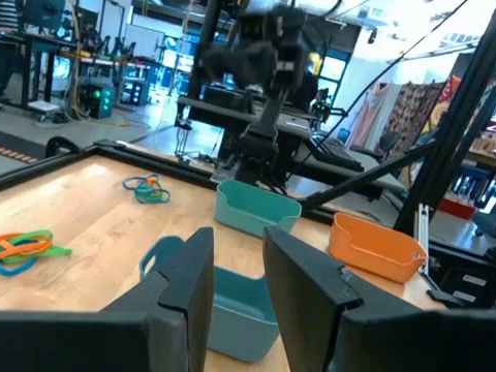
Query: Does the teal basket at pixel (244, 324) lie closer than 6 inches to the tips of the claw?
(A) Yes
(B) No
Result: B
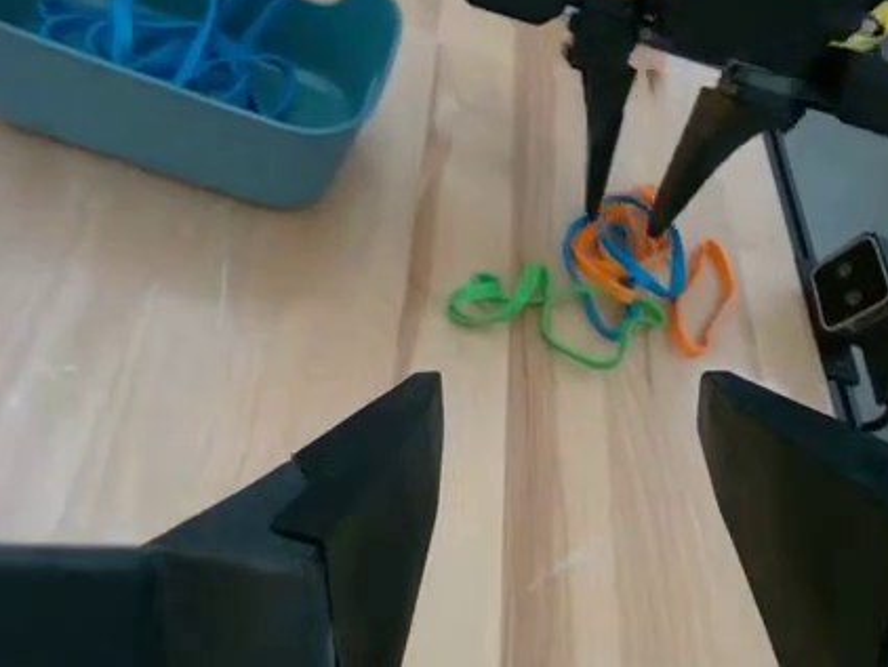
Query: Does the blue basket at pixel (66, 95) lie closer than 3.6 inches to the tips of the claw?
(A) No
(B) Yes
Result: A
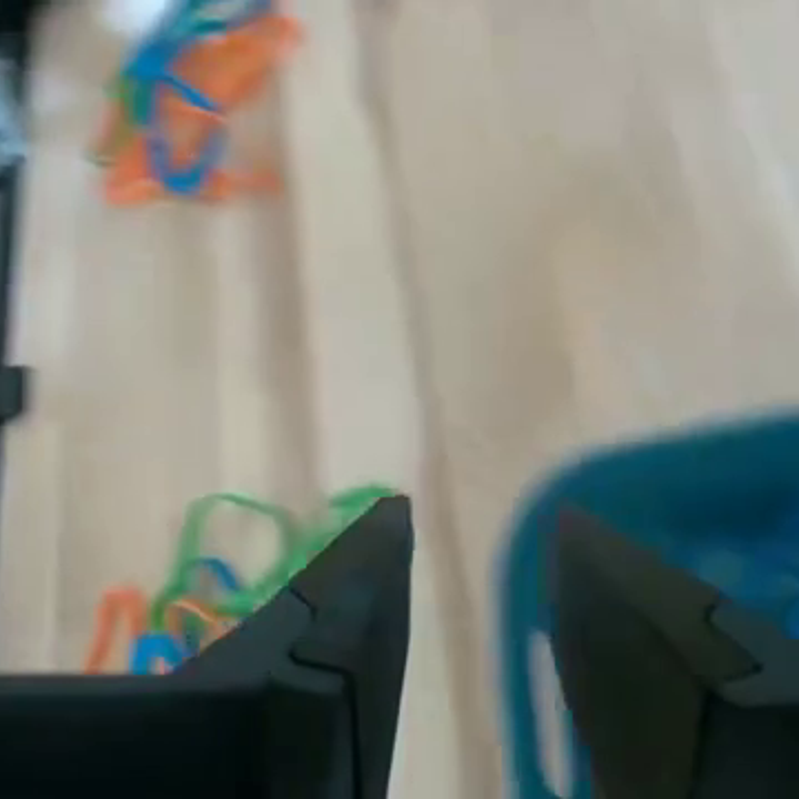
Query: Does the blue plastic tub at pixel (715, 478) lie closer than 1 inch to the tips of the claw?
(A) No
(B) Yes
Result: A
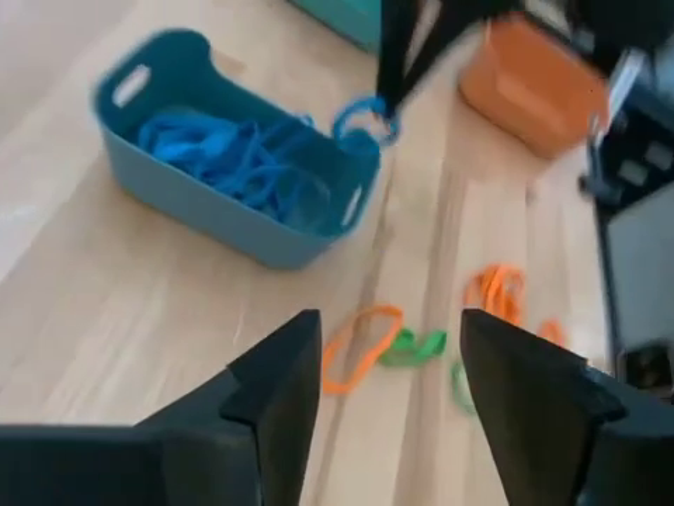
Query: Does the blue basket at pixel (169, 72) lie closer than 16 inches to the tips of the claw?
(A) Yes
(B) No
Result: A
